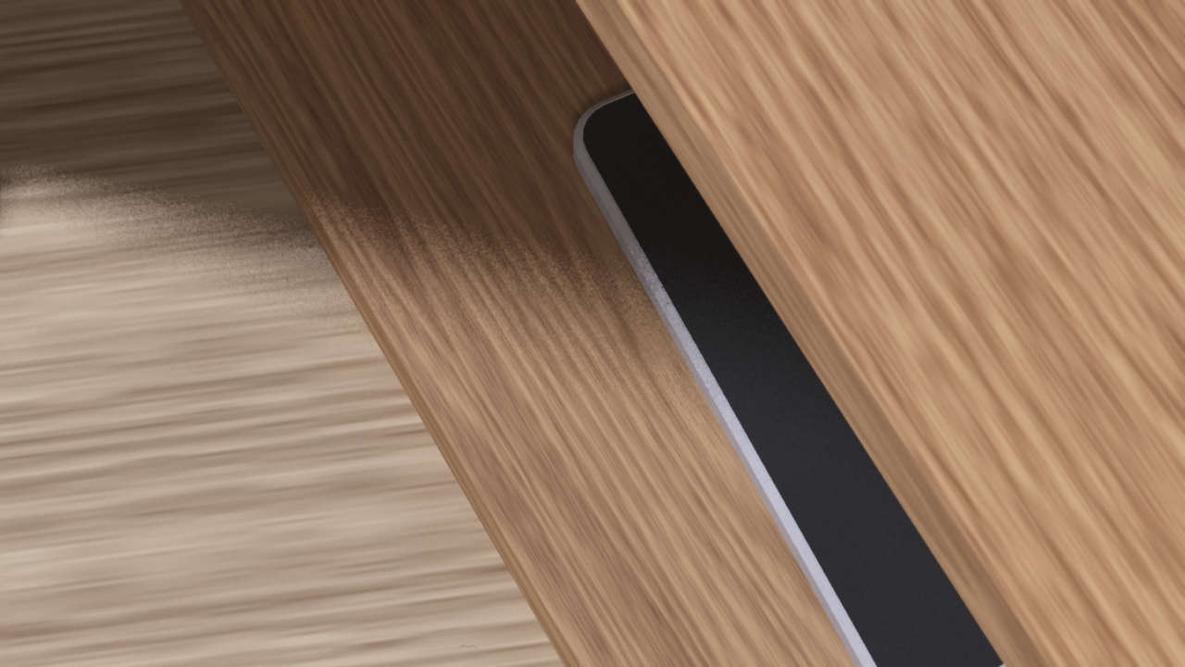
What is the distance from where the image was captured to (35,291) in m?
0.702

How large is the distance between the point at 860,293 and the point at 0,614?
0.309 meters

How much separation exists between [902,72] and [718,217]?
30mm

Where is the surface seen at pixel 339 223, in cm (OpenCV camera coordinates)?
(-5.4, -2.3, 69.4)

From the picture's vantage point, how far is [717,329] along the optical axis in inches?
26.52

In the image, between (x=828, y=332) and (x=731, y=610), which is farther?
(x=731, y=610)

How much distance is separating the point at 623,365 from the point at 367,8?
0.340ft

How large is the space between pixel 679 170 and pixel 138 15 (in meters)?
0.133

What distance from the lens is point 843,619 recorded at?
0.645m

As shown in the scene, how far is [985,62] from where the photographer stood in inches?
16.60

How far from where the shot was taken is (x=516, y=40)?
715 millimetres

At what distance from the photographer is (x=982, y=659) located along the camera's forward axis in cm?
64.1

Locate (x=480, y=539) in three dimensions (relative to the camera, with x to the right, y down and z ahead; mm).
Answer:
(-23, 43, 676)

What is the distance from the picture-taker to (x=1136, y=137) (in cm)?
41.7

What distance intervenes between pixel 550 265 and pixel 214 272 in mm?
74

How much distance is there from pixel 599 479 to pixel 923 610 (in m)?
0.072

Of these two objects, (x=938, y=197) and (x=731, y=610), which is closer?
(x=938, y=197)

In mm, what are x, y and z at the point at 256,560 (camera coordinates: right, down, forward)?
(-69, 47, 673)

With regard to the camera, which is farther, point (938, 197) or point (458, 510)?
point (458, 510)

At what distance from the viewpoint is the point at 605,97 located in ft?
2.325

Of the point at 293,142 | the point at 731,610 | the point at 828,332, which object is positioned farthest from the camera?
the point at 293,142

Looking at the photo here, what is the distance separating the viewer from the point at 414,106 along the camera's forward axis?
0.707 meters

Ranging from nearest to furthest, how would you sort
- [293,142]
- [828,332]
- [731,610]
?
[828,332] → [731,610] → [293,142]
